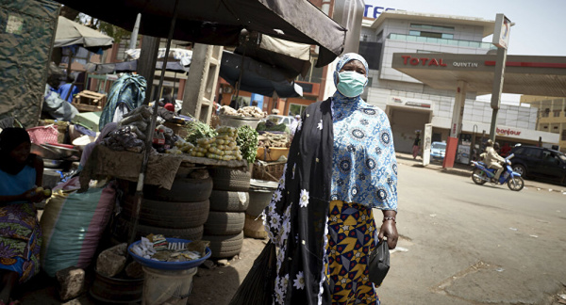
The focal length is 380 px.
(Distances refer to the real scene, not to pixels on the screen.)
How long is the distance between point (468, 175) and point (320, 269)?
20777mm

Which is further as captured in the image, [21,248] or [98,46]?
[98,46]

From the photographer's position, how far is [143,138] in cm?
362

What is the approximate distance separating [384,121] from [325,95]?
1441 centimetres

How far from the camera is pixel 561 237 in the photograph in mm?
7559

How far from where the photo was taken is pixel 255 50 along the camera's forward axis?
8.30m

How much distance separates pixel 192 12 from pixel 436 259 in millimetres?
4587

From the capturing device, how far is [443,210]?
29.7 feet

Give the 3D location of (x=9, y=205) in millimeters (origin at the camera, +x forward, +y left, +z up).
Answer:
(3127, 2222, -434)

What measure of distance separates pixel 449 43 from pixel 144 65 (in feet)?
142

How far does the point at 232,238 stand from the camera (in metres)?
4.44

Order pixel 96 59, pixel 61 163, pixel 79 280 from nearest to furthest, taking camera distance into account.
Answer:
pixel 79 280
pixel 61 163
pixel 96 59

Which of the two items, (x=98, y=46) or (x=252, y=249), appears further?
(x=98, y=46)

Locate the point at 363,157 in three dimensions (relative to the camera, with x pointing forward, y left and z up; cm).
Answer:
(258, -54, -3)

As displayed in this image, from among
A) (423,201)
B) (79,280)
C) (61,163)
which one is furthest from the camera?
(423,201)

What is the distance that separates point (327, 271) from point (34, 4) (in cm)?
607

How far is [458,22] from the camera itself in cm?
4378

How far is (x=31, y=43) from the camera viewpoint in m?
5.92

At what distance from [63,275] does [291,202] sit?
196 cm

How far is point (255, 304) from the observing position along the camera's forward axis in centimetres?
274

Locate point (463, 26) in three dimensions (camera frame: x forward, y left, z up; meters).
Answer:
(44.19, -20.77, 14.48)

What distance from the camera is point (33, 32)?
5902 mm
